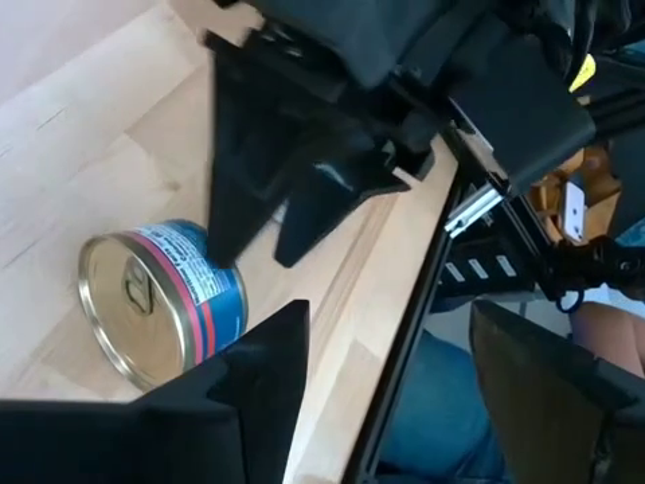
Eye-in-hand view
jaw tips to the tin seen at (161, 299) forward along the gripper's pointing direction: 7 centimeters
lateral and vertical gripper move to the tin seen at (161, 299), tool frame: left by 9 centimeters, then down by 3 centimeters
